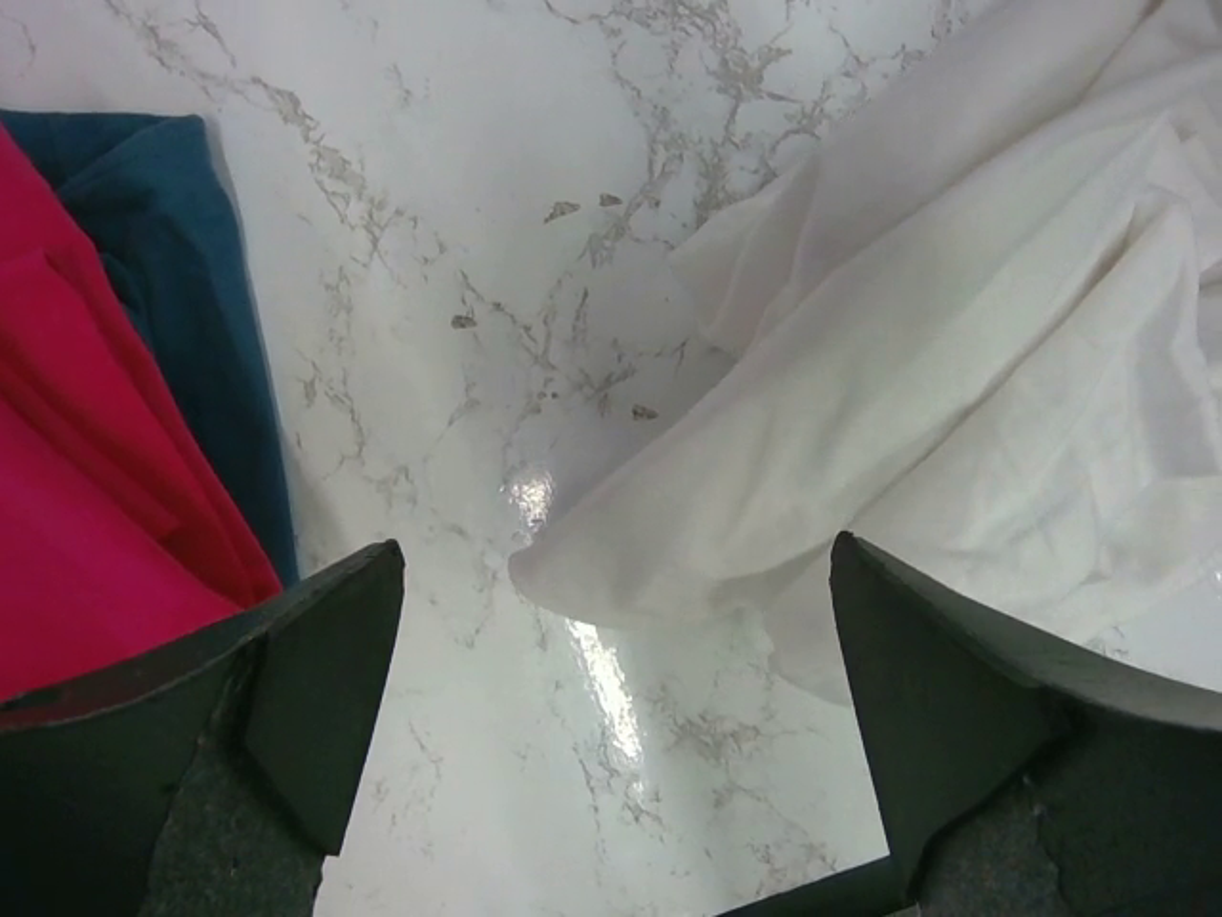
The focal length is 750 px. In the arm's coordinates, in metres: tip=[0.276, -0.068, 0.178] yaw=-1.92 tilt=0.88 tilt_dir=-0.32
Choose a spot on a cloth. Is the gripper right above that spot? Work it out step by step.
Cloth: at (134, 176)
Going straight down, the gripper lands at: (635, 505)
Offset right in the picture ~ -0.195 m
Offset up in the picture ~ 0.132 m
Picture right, in the arm's axes = (cos(yaw), sin(yaw)) = (cos(-1.92), sin(-1.92)) = (-0.342, -0.940)
Picture up, in the arm's axes = (-sin(yaw), cos(yaw)) = (0.940, -0.342)
Move = offset right * picture right + offset up * picture up = -0.195 * (-0.342, -0.940) + 0.132 * (0.940, -0.342) = (0.191, 0.138) m
Target = tip + move = (0.276, -0.068) + (0.191, 0.138) = (0.467, 0.070) m
Length of the move = sqrt(0.191**2 + 0.138**2) = 0.236 m
Lined up (within 0.02 m)? 0.236 >= 0.02, so no
